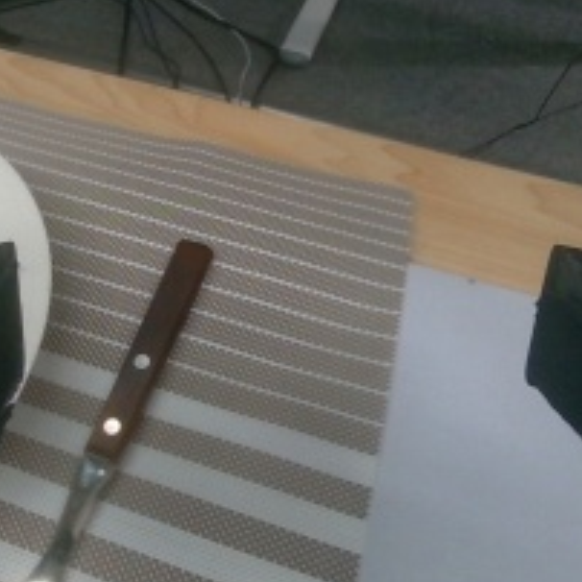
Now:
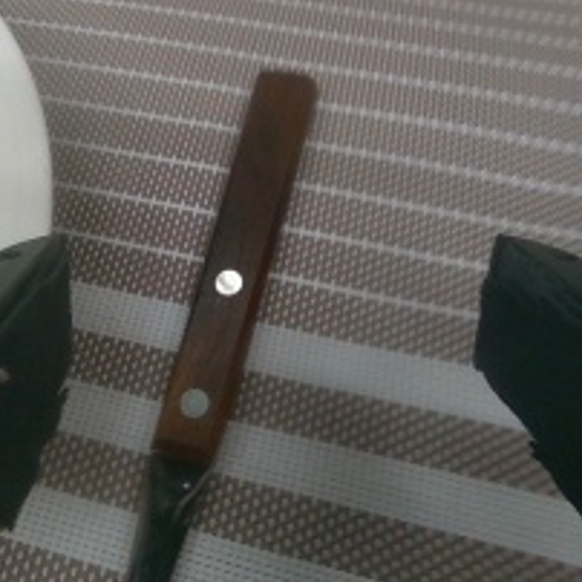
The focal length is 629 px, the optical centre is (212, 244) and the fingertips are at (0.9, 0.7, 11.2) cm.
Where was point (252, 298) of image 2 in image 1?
[154, 372]
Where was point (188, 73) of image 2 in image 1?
[139, 234]
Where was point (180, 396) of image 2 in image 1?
[104, 421]
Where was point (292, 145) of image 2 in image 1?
[193, 285]
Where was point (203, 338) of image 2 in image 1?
[122, 390]
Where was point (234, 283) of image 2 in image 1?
[144, 362]
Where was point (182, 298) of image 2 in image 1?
[115, 369]
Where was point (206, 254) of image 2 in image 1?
[132, 344]
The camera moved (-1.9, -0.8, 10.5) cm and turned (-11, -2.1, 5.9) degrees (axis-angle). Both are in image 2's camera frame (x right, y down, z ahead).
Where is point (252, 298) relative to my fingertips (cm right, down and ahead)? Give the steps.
Match in image 1: (154, 372)
Lens distortion: small
With the camera's turn undone = (154, 372) rotated by (11, 2.1, -5.9) degrees = (185, 254)
Shift in x = 185 - 252 = -67 px
Pixels from centre = 185 - 212 = -27 px
Depth = (focal length × move right - pixels from centre × move ahead) / shift = (629 × (-1.9) - (-27) × 10.5) / (-67) = (-1195.1 - (-283.5)) / (-67) = -911.6 / (-67) = 13.6 cm
Right of the camera = (x - centre x) × depth / focal length = (252 - 212) × 13.6 / 629 = 0.9 cm
Down from the camera = (y - centre y) × depth / focal length = (298 - 244) × 13.6 / 629 = 1.2 cm
Offset = (right, down, depth) - fingertips = (0.9, 1.2, 13.6) - (0.9, 0.7, 11.2) = (0.0, 0.5, 2.4) cm
Between the fingers? no
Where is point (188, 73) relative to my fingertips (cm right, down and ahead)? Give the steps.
Match in image 1: (139, 234)
Lens distortion: small
With the camera's turn undone = (139, 234) rotated by (11, 2.1, -5.9) degrees = (154, 118)
Shift in y = 118 - 73 = 45 px
Pixels from centre = 118 - 244 = -126 px
Depth = (focal length × move down - pixels from centre × move ahead) / shift = (629 × (-0.8) - (-126) × 10.5) / 45 = (-503.2 - (-1323)) / 45 = 819.8 / 45 = 18.2 cm
Right of the camera = (x - centre x) × depth / focal length = (188 - 212) × 18.2 / 629 = -0.7 cm
Down from the camera = (y - centre y) × depth / focal length = (73 - 244) × 18.2 / 629 = -4.9 cm
Offset = (right, down, depth) - fingertips = (-0.7, -4.9, 18.2) - (0.9, 0.7, 11.2) = (-1.6, -5.6, 7.0) cm
Between the fingers? no
